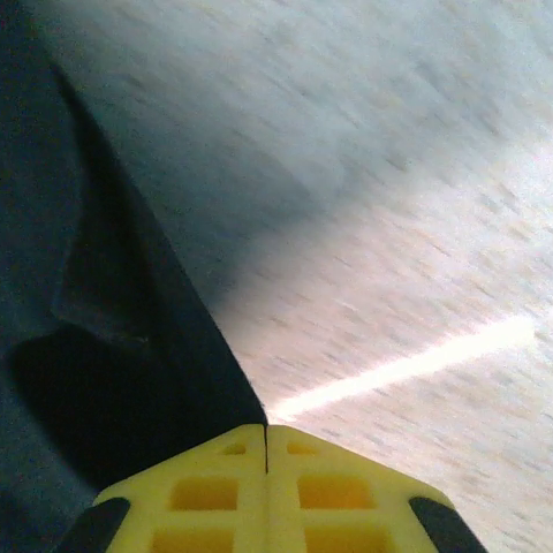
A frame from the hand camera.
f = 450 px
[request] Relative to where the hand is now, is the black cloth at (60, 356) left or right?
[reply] Left.
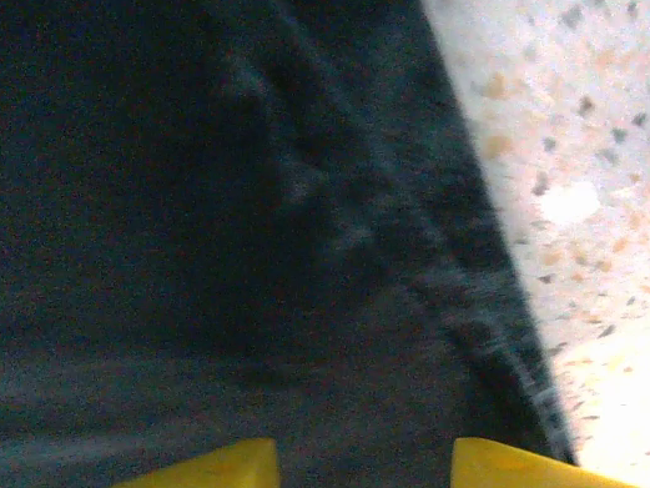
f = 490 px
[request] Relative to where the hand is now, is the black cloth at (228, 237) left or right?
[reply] Left.
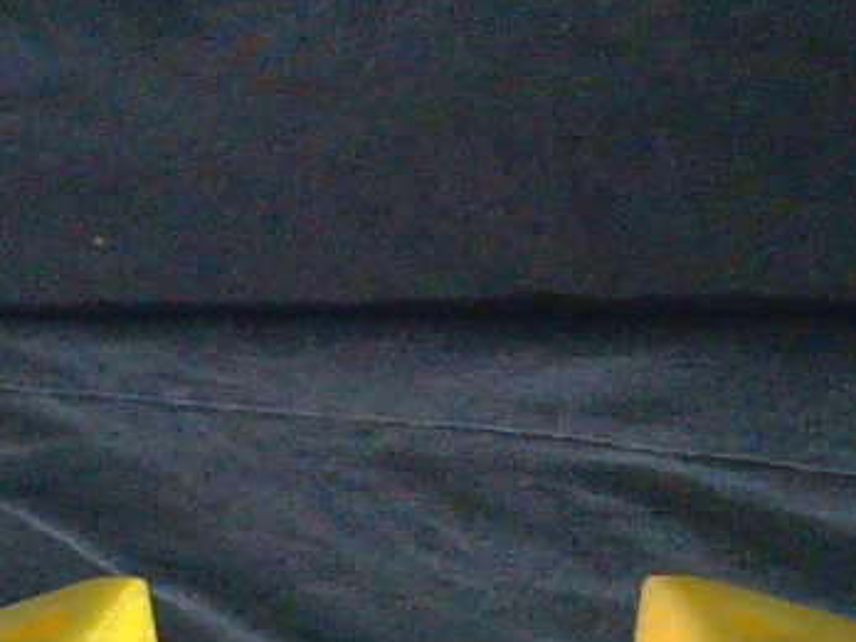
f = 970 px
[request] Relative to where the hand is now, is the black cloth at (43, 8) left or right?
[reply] Left.
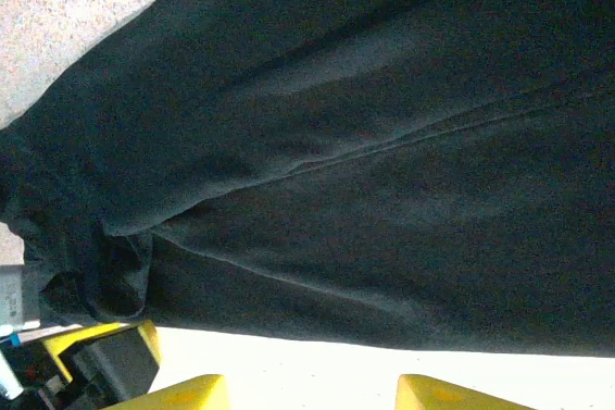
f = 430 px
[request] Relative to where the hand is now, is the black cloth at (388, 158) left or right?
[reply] Right.
